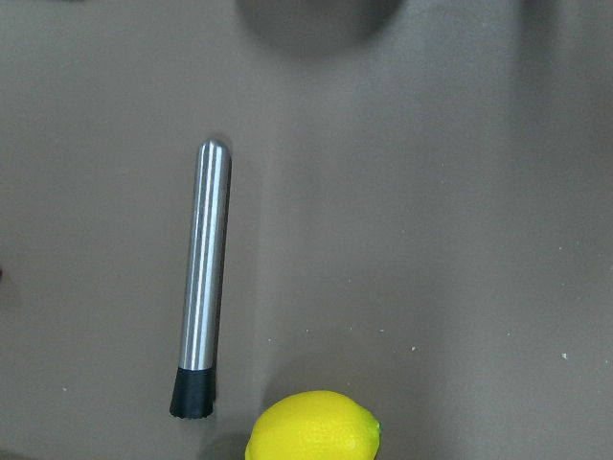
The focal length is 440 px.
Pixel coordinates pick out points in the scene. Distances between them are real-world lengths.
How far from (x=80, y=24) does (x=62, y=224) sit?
0.176 m

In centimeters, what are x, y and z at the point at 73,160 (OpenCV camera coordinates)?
(-20.3, -5.9, 38.4)

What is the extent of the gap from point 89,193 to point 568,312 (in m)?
0.380

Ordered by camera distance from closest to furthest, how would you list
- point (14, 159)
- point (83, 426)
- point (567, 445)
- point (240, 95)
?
1. point (567, 445)
2. point (240, 95)
3. point (83, 426)
4. point (14, 159)

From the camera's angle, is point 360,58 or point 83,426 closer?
point 360,58

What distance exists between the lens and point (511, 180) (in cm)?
30.4

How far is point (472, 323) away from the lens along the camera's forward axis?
1.008ft

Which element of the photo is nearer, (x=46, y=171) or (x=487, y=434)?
(x=487, y=434)

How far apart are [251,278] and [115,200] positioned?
13.7 cm

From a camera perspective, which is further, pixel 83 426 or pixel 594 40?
pixel 83 426

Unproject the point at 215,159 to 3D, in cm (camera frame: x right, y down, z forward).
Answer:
(-7.0, -5.2, 33.4)

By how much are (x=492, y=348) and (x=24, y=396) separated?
15.44 inches

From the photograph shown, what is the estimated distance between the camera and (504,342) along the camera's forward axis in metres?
0.302

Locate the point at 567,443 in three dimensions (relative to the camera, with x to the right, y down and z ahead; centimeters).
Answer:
(17.2, 14.2, 29.2)

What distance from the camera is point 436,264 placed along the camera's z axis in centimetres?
31.4

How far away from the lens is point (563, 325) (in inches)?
11.58

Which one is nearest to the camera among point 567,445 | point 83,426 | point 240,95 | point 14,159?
point 567,445

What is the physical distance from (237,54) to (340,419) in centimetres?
28.0

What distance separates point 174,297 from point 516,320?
0.839ft

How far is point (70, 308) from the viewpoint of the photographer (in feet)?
1.248

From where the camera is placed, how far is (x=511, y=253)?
0.303 meters

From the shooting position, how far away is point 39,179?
1.284 feet

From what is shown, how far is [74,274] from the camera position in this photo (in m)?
0.381
